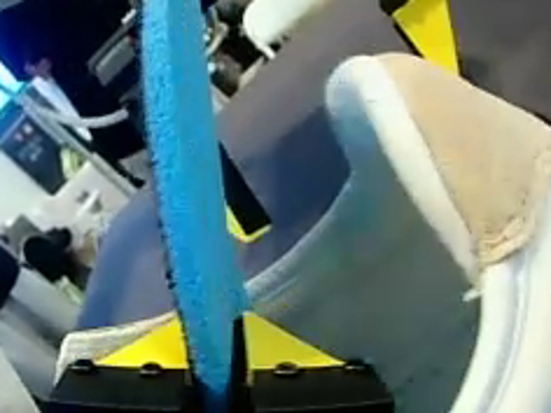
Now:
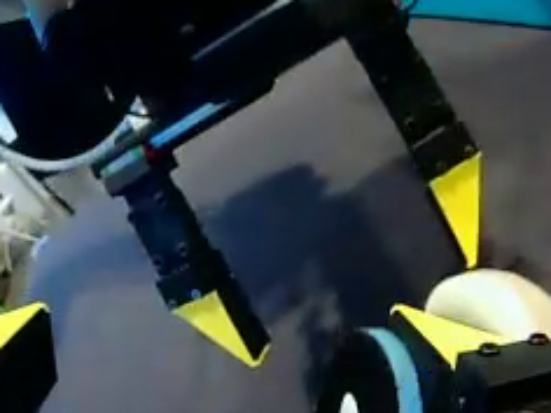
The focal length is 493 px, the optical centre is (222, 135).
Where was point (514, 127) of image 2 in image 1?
[533, 15]
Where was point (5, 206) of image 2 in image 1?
[92, 203]
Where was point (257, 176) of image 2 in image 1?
[302, 113]
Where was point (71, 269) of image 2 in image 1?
[135, 232]
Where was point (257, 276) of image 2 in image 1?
[297, 200]
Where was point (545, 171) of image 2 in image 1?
out of view
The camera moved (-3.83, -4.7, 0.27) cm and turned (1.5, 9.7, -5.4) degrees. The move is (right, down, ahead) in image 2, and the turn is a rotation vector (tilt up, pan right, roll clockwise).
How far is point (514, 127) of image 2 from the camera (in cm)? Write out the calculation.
In image 1: (533, 15)
Lens distortion: too large to triangulate
Depth by eye ≈ 29.3 cm
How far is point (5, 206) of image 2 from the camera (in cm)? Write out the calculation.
In image 1: (92, 203)
Lens distortion: too large to triangulate
Depth by eye ≈ 406.7 cm
